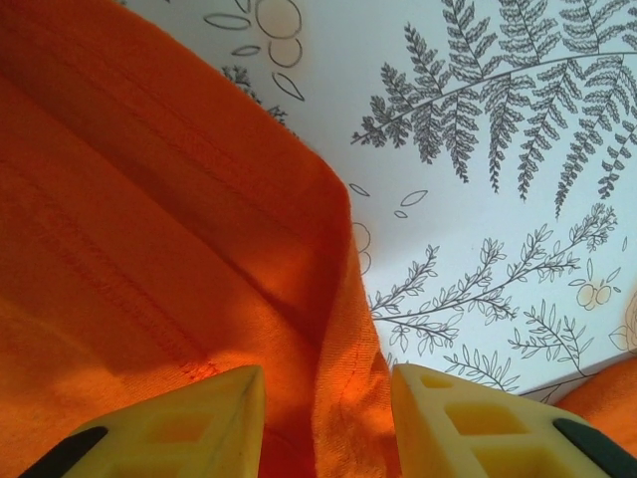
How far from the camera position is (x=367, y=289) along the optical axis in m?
0.118

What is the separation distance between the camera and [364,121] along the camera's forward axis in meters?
0.105

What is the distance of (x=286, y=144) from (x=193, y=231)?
0.032 meters

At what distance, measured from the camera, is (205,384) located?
0.259 ft

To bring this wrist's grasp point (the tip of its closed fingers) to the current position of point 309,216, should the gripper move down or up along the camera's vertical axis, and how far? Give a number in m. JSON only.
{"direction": "up", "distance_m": 0.041}

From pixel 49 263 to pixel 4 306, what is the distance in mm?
13

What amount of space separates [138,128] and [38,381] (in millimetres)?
64

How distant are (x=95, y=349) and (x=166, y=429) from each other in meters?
0.036

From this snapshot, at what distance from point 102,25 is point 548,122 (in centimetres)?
12.8

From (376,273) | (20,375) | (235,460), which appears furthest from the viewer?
(376,273)

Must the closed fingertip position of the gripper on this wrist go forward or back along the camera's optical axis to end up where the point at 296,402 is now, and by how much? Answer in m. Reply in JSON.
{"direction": "forward", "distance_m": 0.020}

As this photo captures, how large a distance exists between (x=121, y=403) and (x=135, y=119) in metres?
0.071

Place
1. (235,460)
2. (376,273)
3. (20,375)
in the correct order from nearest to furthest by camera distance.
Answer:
(235,460)
(20,375)
(376,273)

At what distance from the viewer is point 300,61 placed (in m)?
0.095

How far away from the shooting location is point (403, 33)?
0.335 ft

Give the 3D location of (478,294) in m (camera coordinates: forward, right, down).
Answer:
(0.133, 0.054, 0.019)

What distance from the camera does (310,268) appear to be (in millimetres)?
108

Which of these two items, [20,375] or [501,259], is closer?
[20,375]

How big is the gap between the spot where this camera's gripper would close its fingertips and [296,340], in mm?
20

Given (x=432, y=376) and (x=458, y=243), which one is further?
(x=458, y=243)

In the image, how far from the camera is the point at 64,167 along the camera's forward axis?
83 millimetres

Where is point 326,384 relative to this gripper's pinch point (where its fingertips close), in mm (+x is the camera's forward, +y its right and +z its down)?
(17, 0, 7)

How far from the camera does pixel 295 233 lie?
10.4 centimetres

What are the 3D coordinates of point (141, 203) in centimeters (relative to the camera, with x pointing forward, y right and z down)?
(9.0, -4.2, -0.8)

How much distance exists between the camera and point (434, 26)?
4.11 inches

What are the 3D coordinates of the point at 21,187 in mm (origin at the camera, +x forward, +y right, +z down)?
(81, -64, -11)
